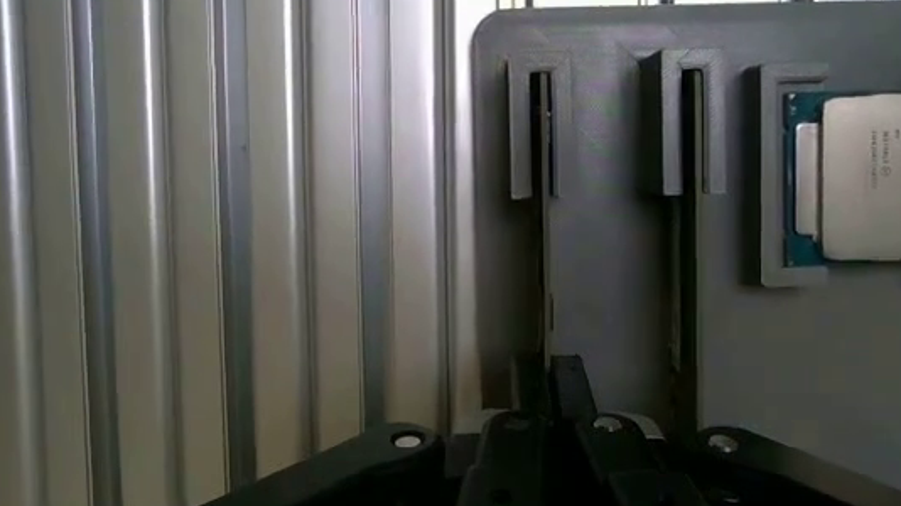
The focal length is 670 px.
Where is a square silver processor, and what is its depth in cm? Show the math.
Pixel: (893, 147)
Endpoints: (895, 95), (895, 260)
Apparent size = 260 - 95 = 165 px
Actual size ≈ 4.2 cm
Distance = focal length · actual size / apparent size = 670 · 4.2 / 165 = 17.1 cm
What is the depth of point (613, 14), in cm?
17.9
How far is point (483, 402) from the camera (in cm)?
18.8
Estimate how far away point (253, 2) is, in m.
0.186
